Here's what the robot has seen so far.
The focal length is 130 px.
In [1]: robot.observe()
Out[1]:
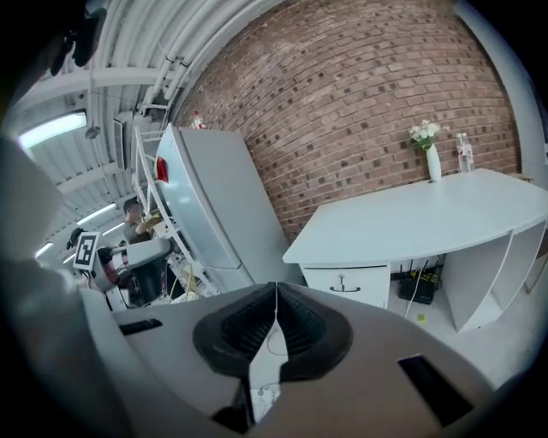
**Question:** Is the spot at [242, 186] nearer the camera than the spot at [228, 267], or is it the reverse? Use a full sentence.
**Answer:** Between the spot at [242, 186] and the spot at [228, 267], the one that comes first in depth is the spot at [228, 267].

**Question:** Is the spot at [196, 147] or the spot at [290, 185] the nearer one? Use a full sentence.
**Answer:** Measured from the camera, the closer of the spot at [196, 147] and the spot at [290, 185] is the spot at [196, 147].

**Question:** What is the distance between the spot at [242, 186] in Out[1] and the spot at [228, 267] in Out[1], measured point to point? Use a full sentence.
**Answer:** The segment joining the spot at [242, 186] in Out[1] and the spot at [228, 267] in Out[1] has a length of 51.2 centimetres.

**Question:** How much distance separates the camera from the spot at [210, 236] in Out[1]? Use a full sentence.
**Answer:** The distance from the camera to the spot at [210, 236] in Out[1] is 62.9 centimetres.

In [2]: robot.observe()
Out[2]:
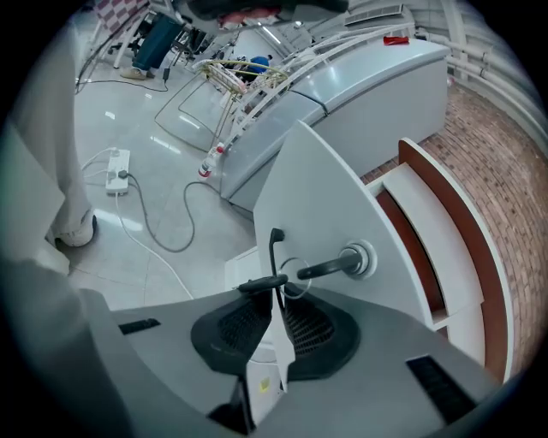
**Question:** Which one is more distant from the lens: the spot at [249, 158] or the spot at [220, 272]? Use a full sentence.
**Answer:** Of the pair the spot at [249, 158] and the spot at [220, 272], the one farther out is the spot at [249, 158].

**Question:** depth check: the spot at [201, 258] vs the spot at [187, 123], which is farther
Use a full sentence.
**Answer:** When the spot at [201, 258] and the spot at [187, 123] are compared by camera distance, the farther is the spot at [187, 123].

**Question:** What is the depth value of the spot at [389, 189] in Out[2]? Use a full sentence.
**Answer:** The spot at [389, 189] in Out[2] is at a depth of 22.1 centimetres.

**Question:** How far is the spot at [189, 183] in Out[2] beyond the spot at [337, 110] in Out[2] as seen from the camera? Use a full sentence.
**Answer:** Relative to the camera, the spot at [189, 183] in Out[2] is deeper than the spot at [337, 110] in Out[2] by 21.8 centimetres.

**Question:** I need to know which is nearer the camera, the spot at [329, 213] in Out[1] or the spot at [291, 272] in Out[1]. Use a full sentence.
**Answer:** Of the spot at [329, 213] in Out[1] and the spot at [291, 272] in Out[1], the shallower in depth is the spot at [329, 213] in Out[1].

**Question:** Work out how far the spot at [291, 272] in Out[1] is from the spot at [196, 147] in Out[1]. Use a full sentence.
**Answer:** The distance from the spot at [291, 272] in Out[1] to the spot at [196, 147] in Out[1] is 115.7 centimetres.

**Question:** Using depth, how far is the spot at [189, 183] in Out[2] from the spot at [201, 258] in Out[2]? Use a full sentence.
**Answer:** Measured point to point, the spot at [189, 183] in Out[2] and the spot at [201, 258] in Out[2] are 40.0 centimetres apart.

